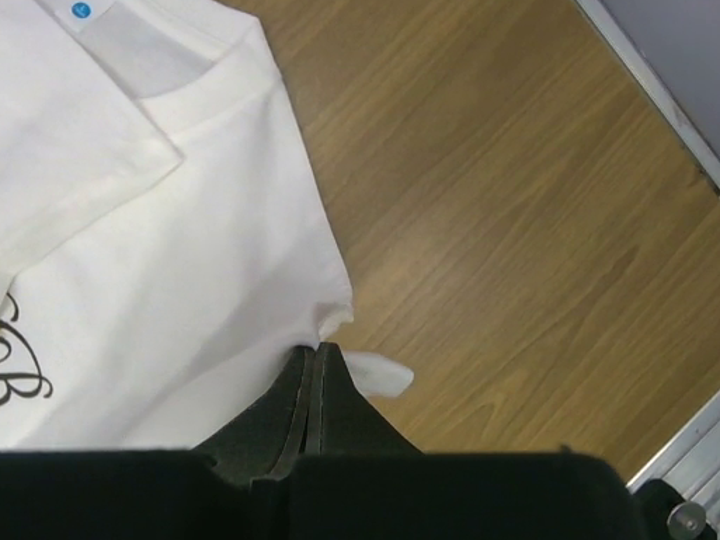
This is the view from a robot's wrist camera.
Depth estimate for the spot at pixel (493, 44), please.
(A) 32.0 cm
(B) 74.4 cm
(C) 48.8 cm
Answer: A
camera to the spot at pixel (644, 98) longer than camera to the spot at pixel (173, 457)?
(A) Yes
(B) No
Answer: A
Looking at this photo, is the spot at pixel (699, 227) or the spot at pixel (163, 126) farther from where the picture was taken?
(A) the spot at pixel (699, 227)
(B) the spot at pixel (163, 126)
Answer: A
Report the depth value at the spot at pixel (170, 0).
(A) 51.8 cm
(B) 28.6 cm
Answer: B
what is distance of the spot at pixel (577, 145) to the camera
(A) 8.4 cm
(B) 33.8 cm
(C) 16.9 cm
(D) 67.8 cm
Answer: B
